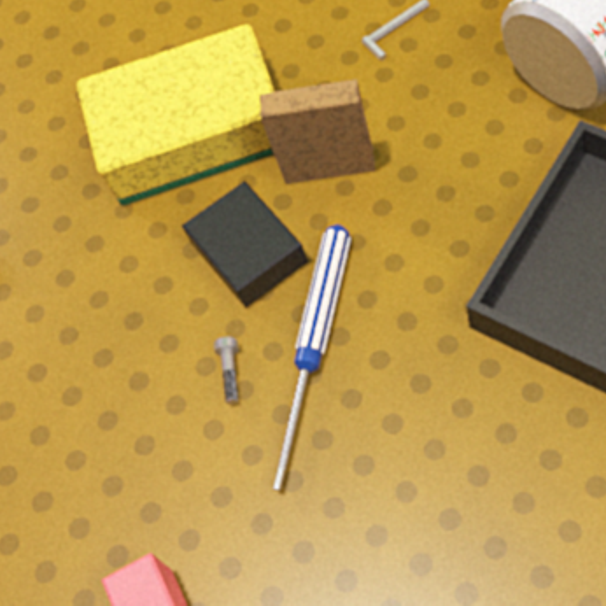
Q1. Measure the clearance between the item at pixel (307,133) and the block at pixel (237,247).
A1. 1.8 cm

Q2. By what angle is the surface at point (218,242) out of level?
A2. 0°

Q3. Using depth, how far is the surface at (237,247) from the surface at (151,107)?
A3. 8.9 cm

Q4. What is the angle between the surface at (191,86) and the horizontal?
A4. 0°

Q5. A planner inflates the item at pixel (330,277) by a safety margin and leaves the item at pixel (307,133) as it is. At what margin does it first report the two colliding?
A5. 3.2 cm

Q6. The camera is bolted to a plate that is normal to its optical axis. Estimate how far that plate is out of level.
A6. 29°

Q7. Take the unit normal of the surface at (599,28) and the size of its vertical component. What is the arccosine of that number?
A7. 37°

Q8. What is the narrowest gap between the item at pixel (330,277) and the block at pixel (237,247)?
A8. 0.6 cm

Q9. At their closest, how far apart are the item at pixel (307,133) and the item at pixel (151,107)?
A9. 0.6 cm

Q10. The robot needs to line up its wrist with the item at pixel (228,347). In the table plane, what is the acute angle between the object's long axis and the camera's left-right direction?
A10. 83°

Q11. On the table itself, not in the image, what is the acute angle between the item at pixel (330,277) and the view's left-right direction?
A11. 77°

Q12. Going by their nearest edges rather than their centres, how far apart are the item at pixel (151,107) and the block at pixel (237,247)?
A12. 2.2 cm

